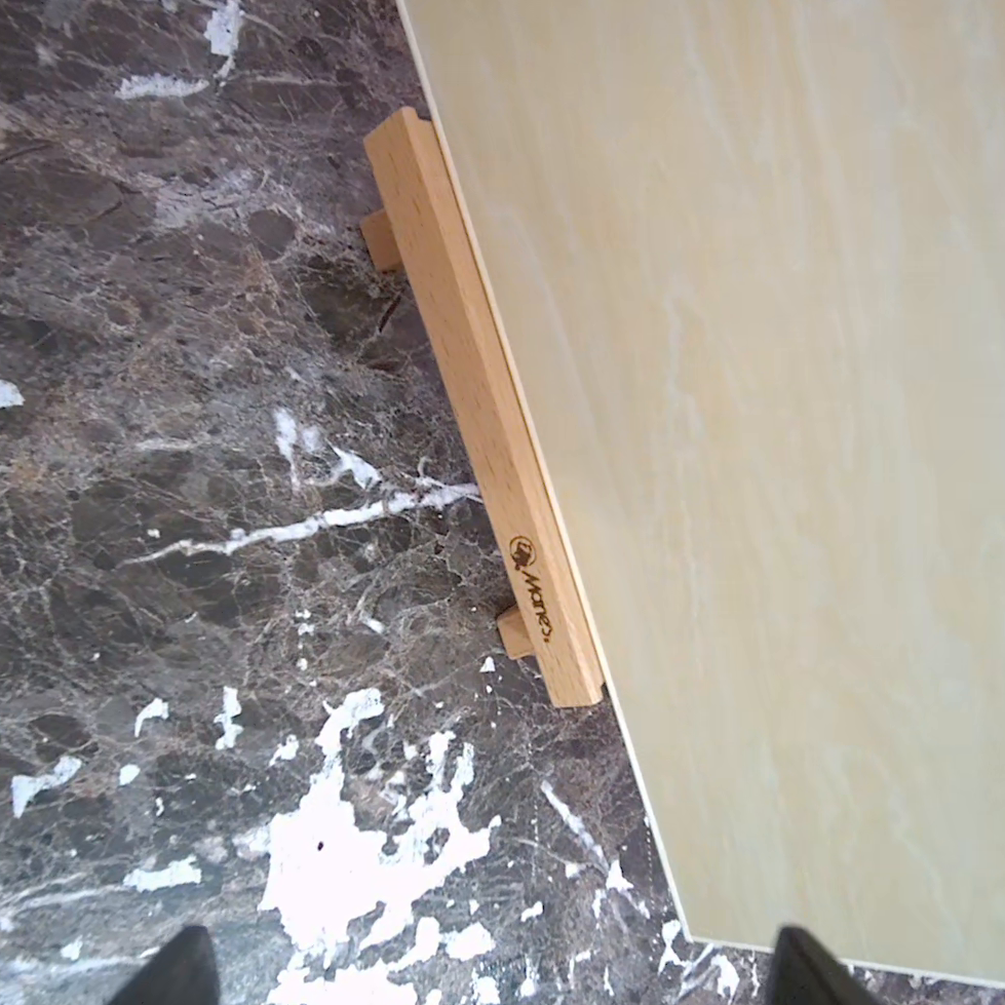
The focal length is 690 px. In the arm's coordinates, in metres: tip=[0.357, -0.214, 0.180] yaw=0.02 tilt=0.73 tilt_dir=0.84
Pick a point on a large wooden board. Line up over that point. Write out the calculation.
Large wooden board: pixel (995, 275)
Spot straight below the gripper: (233, 745)
Error right in the picture: about 0.123 m
Error up in the picture: about 0.115 m
Picture right, in the arm's axes = (cos(yaw), sin(yaw)) = (cos(0.02), sin(0.02)) = (1.000, 0.020)
Picture up, in the arm's axes = (-sin(yaw), cos(yaw)) = (-0.020, 1.000)
Move = error right * picture right + error up * picture up = 0.123 * (1.000, 0.020) + 0.115 * (-0.020, 1.000) = (0.121, 0.117) m
New position = tip + move = (0.357, -0.214) + (0.121, 0.117) = (0.478, -0.097) m
Length of the move = sqrt(0.121^2 + 0.117^2) = 0.168 m
Lined up before the move (within 0.02 m)? 0.168 >= 0.02, so no
